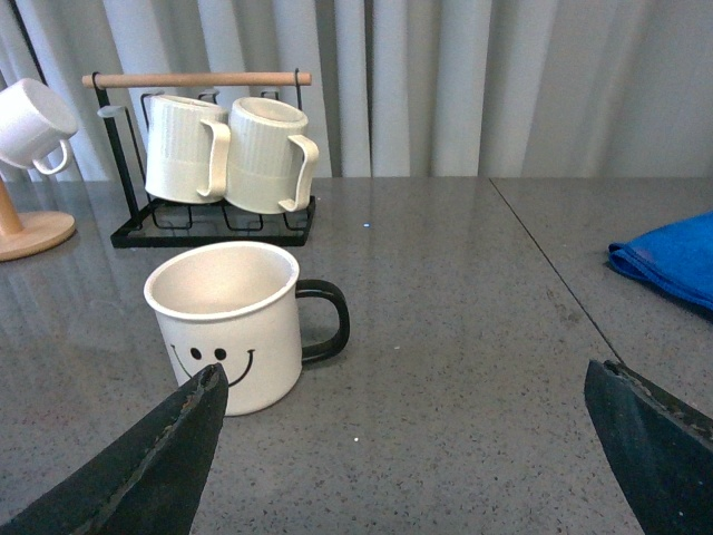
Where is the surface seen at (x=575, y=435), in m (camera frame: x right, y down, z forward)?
(0.137, 0.102, 0.276)

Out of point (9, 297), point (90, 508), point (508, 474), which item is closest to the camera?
point (90, 508)

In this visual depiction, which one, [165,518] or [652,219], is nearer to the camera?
[165,518]

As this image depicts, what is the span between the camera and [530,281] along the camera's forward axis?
0.439 meters

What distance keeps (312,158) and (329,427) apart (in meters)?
0.254

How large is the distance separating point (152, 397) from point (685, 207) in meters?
0.683

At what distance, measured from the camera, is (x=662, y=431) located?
0.078m

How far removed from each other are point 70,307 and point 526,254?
46.5 centimetres

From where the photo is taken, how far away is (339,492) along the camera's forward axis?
246mm

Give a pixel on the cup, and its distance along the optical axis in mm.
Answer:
(228, 323), 249 mm

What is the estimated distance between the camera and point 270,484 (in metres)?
0.251

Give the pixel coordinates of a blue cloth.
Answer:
(670, 258)

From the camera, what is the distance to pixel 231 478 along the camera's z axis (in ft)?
0.833

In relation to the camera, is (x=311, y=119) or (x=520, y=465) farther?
(x=311, y=119)

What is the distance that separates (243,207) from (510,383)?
311 millimetres

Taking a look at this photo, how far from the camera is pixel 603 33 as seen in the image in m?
0.640

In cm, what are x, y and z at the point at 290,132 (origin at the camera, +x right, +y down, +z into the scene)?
(-6.4, -13.6, 42.7)

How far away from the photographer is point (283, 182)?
0.456m

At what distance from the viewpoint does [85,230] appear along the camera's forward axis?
56.8 cm
